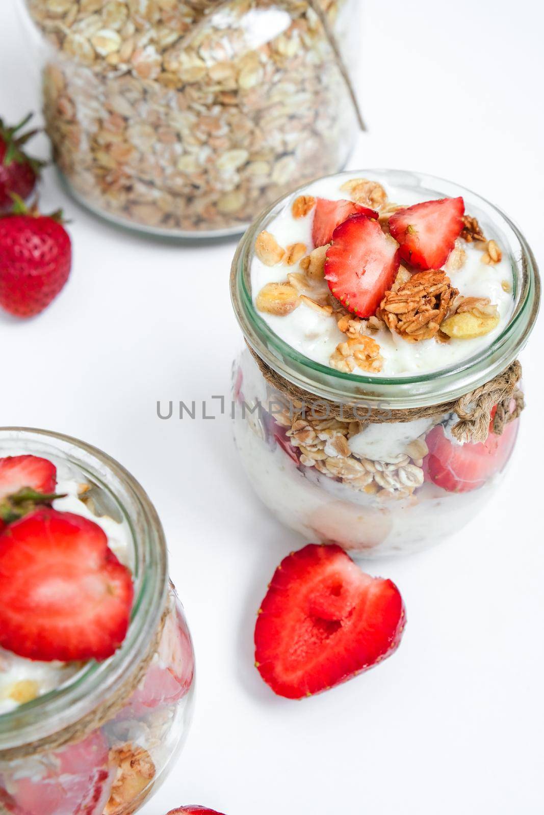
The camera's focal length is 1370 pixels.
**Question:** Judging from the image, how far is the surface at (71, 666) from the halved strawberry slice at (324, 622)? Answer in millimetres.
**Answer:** 86 millimetres

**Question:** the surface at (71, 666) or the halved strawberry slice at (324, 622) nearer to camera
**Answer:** The surface at (71, 666)

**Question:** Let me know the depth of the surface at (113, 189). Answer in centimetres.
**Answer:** 43.0 centimetres

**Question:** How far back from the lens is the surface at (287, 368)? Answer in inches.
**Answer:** 12.4 inches

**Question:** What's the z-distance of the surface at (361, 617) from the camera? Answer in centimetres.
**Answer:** 34.5 centimetres

